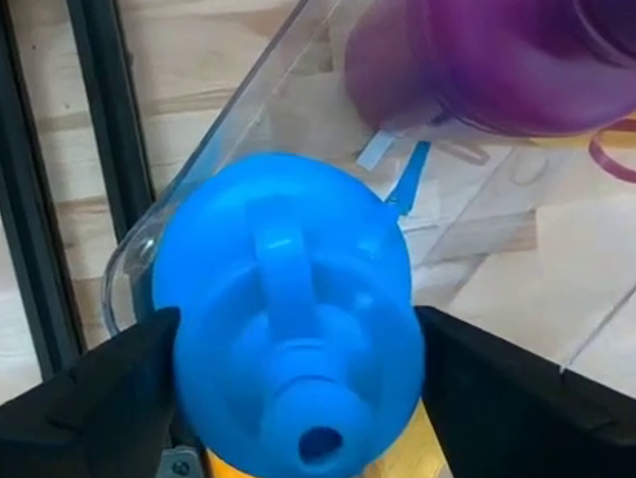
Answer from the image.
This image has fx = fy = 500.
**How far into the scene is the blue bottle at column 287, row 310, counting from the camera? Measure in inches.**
Roughly 3.1 in from the viewpoint.

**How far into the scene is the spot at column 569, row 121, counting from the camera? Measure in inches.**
Roughly 5.5 in from the viewpoint.

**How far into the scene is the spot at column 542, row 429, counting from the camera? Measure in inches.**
Roughly 2.7 in from the viewpoint.

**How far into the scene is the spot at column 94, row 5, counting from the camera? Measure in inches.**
Roughly 8.7 in from the viewpoint.

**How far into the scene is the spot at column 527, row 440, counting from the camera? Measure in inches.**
Roughly 2.9 in from the viewpoint.

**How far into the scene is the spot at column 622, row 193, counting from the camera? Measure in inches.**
Roughly 11.6 in from the viewpoint.

